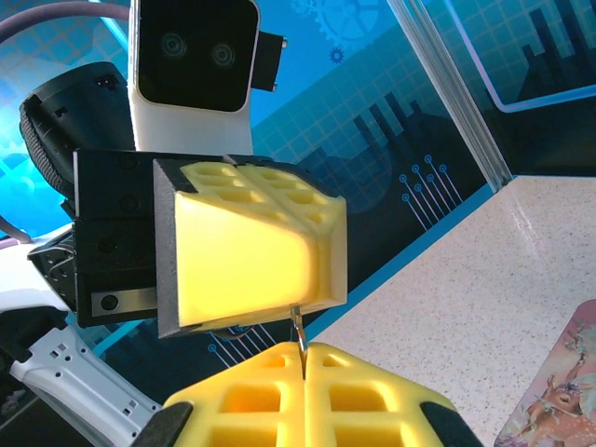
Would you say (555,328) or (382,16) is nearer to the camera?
(555,328)

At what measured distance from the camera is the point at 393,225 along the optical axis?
830 millimetres

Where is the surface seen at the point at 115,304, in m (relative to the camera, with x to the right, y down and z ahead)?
(-0.072, 0.030, 0.141)

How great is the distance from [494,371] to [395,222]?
43.7cm

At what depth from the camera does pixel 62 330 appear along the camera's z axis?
1.356ft

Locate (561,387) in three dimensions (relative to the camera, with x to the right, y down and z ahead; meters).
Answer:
(0.207, 0.127, 0.285)

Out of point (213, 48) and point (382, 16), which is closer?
point (213, 48)

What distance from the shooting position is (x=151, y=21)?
12.7 centimetres

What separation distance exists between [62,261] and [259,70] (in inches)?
7.82

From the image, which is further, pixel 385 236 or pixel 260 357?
pixel 385 236

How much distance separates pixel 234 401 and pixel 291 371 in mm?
13

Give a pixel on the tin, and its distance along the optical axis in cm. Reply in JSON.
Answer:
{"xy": [563, 386], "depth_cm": 28.5}

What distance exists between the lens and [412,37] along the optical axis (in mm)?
761

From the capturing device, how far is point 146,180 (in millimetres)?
135

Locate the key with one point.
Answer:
(298, 329)

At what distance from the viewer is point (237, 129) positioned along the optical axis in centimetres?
15.8

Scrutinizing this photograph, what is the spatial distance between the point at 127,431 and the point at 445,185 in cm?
76.2

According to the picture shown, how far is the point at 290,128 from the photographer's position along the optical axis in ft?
2.47

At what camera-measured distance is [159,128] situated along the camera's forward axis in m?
0.15
